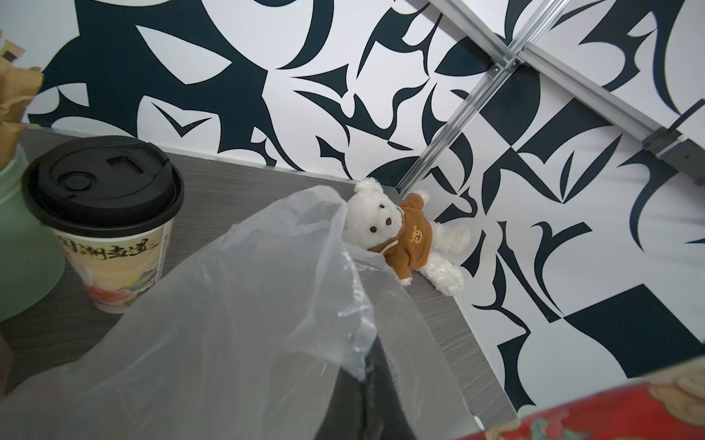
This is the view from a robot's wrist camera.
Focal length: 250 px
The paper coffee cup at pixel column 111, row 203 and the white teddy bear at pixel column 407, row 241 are 0.442 metres apart.
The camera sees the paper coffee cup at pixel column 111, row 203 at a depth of 0.172 metres.
